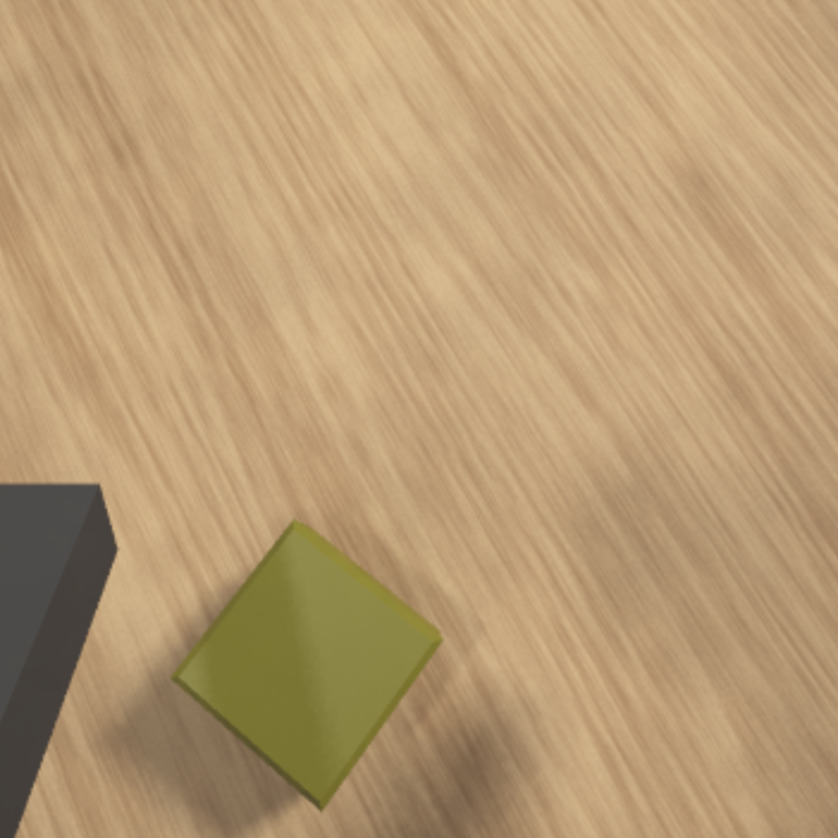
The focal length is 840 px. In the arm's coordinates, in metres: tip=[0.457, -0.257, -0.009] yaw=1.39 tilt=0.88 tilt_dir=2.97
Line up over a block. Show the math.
Block: pixel (309, 662)
Where the gripper would land if it went straight down: (455, 535)
Error right in the picture ~ -0.026 m
Error up in the picture ~ -0.021 m
Picture right, in the arm's axes = (cos(yaw), sin(yaw)) = (cos(1.39), sin(1.39)) = (0.180, 0.984)
Picture up, in the arm's axes = (-sin(yaw), cos(yaw)) = (-0.984, 0.180)
Move = error right * picture right + error up * picture up = -0.026 * (0.180, 0.984) + (-0.021) * (-0.984, 0.180) = (0.016, -0.029) m
New position = tip + move = (0.457, -0.257) + (0.016, -0.029) = (0.473, -0.286) m
Distance to move = sqrt(0.016**2 + (-0.029)**2) = 0.033 m
Lined up before moving (within 0.02 m)? 0.033 >= 0.02, so no
